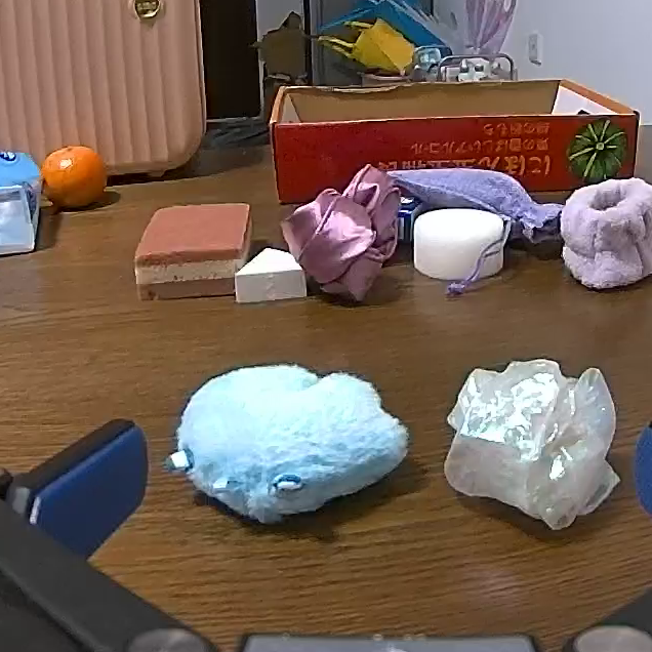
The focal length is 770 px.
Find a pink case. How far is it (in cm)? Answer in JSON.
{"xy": [41, 51], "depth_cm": 67.7}
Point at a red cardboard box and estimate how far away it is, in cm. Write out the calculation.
Location: (548, 134)
Opposite edges: (272, 145), (637, 136)
Span in pixels = √((637 - 272)² + (145 - 136)²) = 365 px
Actual span ≈ 32.6 cm
Distance from the camera = focal length · actual span / span in pixels = 770 · 32.6 / 365 = 68.8 cm
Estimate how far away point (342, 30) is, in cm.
309.7
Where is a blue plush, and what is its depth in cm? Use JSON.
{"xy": [275, 440], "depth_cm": 26.9}
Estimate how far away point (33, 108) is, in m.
0.692
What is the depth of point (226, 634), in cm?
22.0
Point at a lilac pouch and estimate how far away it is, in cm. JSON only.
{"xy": [486, 190], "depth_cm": 53.8}
